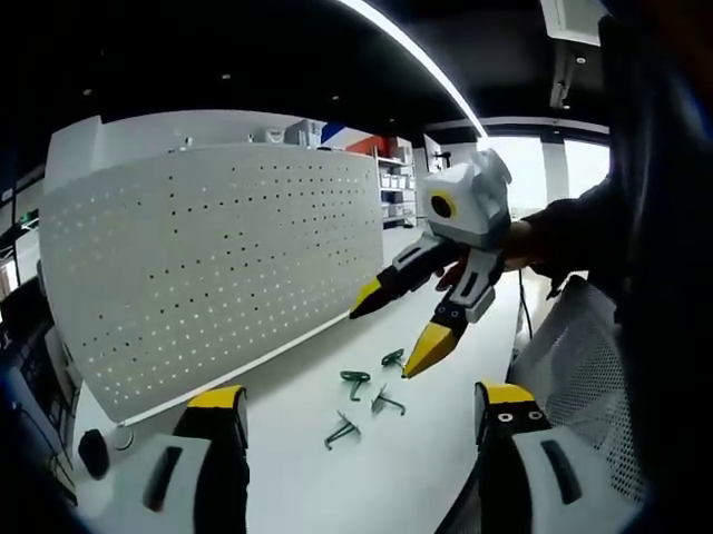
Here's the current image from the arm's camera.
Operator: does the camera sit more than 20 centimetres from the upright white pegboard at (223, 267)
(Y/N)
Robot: Y
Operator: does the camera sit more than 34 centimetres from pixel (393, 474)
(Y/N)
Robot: N
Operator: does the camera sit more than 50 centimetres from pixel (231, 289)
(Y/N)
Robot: N
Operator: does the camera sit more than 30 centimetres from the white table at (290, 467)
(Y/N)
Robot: N
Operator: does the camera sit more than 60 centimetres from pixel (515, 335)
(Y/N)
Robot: N
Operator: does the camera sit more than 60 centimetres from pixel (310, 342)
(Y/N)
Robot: N
